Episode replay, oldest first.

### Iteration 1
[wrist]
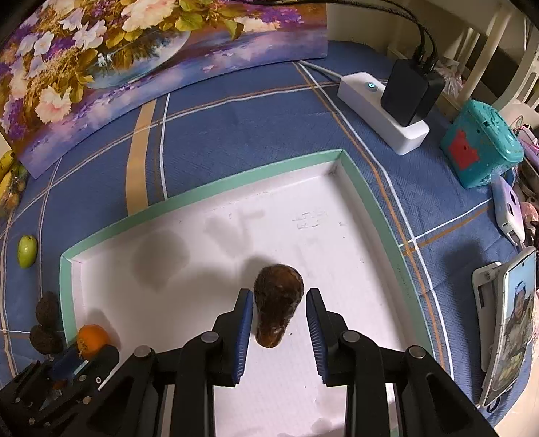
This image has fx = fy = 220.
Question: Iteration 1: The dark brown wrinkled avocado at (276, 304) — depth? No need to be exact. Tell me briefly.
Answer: Close to 126 millimetres.

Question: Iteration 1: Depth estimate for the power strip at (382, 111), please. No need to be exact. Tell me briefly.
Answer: Depth: 195 millimetres.


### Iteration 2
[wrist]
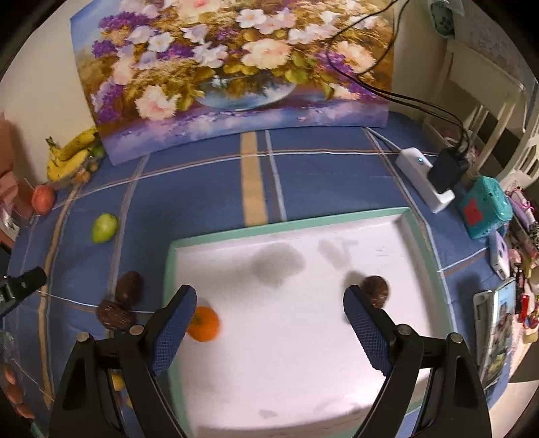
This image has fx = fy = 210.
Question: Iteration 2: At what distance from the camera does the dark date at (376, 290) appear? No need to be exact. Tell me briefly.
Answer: Roughly 172 millimetres.


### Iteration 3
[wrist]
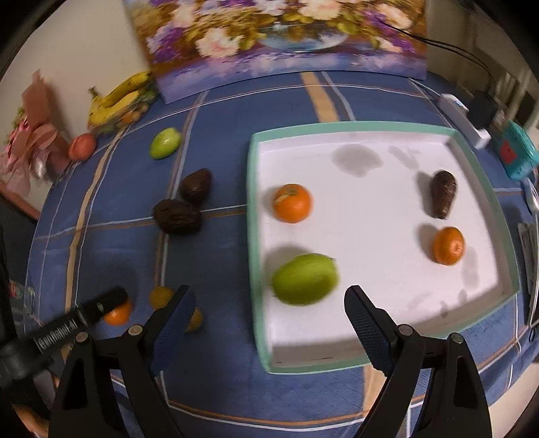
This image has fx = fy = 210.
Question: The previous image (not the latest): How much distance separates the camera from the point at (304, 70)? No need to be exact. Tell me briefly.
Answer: Around 260 millimetres.


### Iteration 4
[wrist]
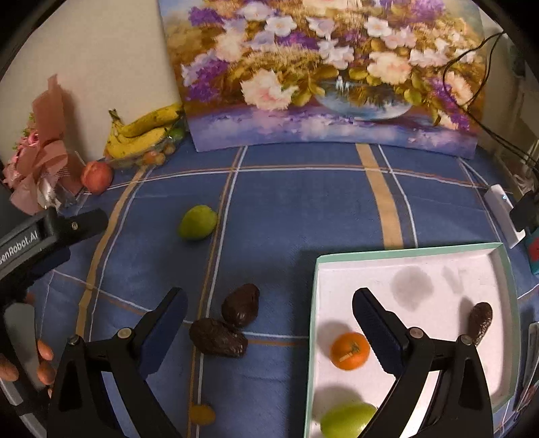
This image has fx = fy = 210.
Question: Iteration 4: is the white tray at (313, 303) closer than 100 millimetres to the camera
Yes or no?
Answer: No.

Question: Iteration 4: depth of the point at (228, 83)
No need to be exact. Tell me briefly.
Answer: The depth is 263 millimetres.


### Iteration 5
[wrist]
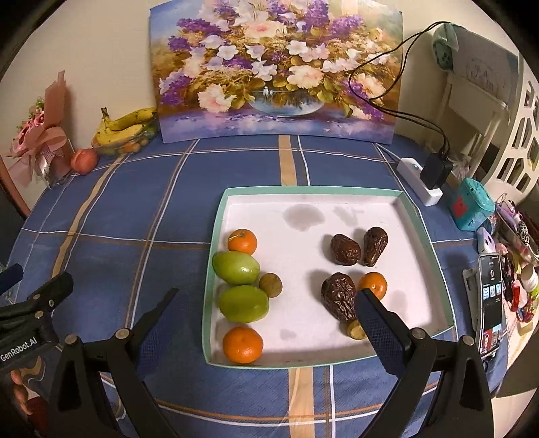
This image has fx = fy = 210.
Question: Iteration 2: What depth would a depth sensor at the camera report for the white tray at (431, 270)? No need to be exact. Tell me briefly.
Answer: It's about 182 millimetres away.

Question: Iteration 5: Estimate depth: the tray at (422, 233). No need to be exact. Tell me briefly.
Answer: Maybe 242 millimetres.

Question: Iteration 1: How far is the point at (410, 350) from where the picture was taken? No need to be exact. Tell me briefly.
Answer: About 57 millimetres.

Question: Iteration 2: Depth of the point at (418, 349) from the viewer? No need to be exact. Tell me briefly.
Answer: Around 53 millimetres.

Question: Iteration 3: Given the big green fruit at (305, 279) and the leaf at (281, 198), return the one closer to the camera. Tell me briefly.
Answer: That's the big green fruit.

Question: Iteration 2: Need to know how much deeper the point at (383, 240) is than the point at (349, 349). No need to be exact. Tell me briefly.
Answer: Something like 54 millimetres.

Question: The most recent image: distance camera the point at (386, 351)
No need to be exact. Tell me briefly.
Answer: The point at (386, 351) sits about 65 millimetres away.

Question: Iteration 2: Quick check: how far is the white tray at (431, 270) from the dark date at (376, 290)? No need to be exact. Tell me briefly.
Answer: roughly 89 millimetres

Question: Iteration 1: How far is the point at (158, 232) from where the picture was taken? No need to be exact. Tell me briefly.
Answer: I'd estimate 181 millimetres.

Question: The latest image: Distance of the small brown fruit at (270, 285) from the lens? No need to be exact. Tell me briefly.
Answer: The camera is 212 millimetres from the small brown fruit at (270, 285).

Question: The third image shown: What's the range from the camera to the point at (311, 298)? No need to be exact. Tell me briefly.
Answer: Approximately 137 millimetres.

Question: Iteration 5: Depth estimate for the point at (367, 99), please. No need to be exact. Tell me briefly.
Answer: 366 millimetres or so.

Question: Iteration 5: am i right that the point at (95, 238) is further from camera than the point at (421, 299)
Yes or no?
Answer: Yes.

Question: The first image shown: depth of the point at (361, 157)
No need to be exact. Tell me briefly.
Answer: About 200 millimetres.

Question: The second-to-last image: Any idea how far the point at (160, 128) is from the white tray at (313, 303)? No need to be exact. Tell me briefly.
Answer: Just about 400 millimetres.

